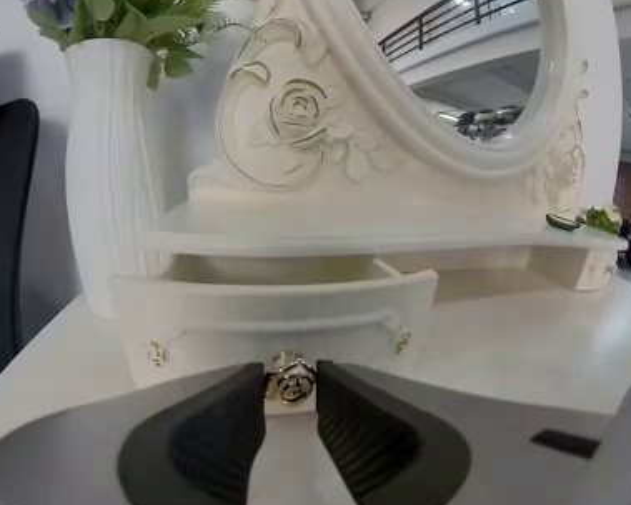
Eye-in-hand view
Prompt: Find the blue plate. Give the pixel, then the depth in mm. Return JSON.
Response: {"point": null, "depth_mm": null}

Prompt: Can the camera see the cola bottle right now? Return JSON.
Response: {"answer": false}

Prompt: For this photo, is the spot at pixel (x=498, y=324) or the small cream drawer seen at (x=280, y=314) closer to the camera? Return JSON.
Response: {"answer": "small cream drawer seen at (x=280, y=314)"}

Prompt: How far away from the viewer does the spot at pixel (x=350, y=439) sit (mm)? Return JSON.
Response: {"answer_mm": 88}

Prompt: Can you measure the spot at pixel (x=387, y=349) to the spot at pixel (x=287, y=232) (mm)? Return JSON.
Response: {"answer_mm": 94}

